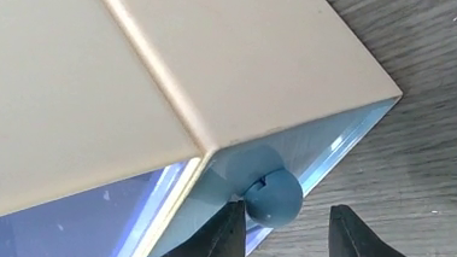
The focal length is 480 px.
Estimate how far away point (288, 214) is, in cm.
14.4
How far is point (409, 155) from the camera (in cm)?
15.7
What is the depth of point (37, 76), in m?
0.084
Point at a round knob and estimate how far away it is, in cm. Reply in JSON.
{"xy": [273, 199], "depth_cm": 14.0}
